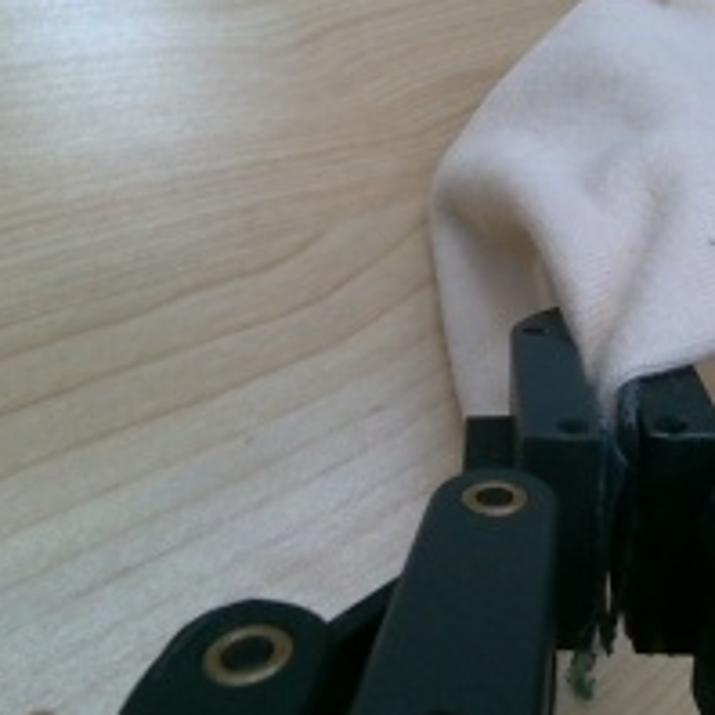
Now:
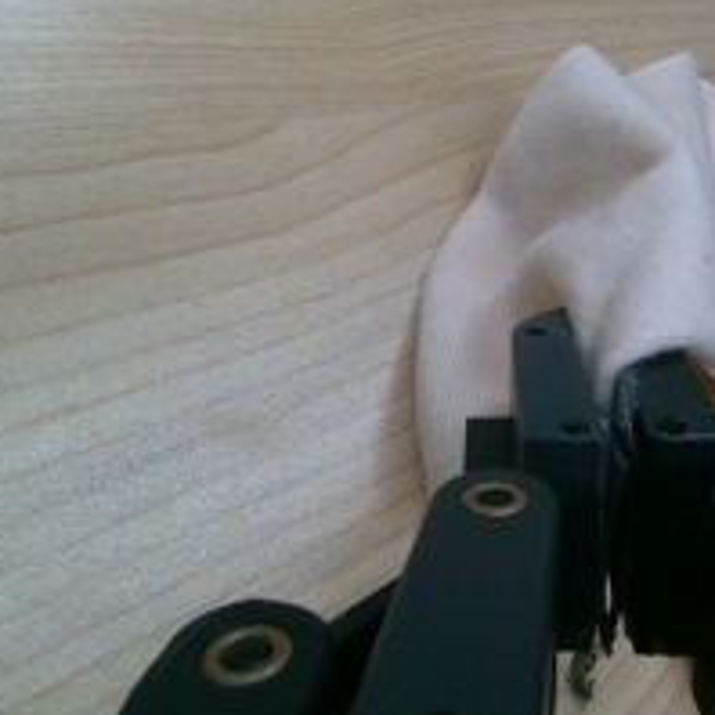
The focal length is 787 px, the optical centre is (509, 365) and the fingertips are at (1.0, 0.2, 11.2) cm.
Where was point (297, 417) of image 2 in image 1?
[358, 547]
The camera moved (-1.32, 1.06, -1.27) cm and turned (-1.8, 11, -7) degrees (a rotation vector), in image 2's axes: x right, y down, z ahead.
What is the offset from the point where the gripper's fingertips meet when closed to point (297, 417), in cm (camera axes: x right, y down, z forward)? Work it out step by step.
In image 1: (358, 547)
Lens distortion: small
Corrected for the turn = (358, 547) rotated by (1.8, -11, 7) degrees = (174, 501)
Shift in x = 174 - 297 = -123 px
Pixels from centre = 174 - 509 = -335 px
Depth = (focal length * move right - pixels from centre * move ahead) / shift = (787 * (-1.32) - (-335) * (-1.27)) / (-123) = (-1038.84 - 425.45) / (-123) = -1464.29 / (-123) = 11.9 cm
Right of the camera = (x - centre x) * depth / focal length = (297 - 509) * 11.9 / 787 = -3.2 cm
Down from the camera = (y - centre y) * depth / focal length = (417 - 365) * 11.9 / 787 = 0.8 cm
From the fingertips = (right, down, depth) - fingertips = (-3.2, 0.8, 11.9) - (1.0, 0.2, 11.2) = (-4.2, 0.6, 0.7) cm
Between the fingers? maybe
